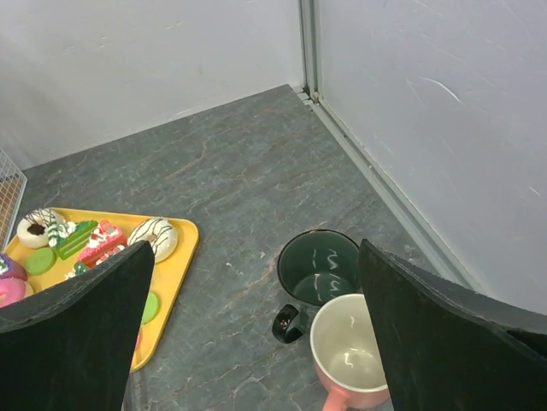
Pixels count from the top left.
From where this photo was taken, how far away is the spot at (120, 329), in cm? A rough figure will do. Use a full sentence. The estimated depth of the spot at (120, 329) from the camera is 11 cm.
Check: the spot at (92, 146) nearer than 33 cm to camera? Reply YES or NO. NO
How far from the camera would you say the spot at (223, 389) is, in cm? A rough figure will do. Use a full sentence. The spot at (223, 389) appears at a camera distance of 39 cm.
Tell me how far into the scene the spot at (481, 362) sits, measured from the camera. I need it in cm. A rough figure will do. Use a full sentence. The range from the camera to the spot at (481, 362) is 7 cm.
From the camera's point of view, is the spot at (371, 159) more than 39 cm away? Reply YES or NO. YES
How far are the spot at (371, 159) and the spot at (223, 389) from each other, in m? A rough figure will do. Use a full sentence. The actual distance between the spot at (371, 159) and the spot at (223, 389) is close to 0.40 m.
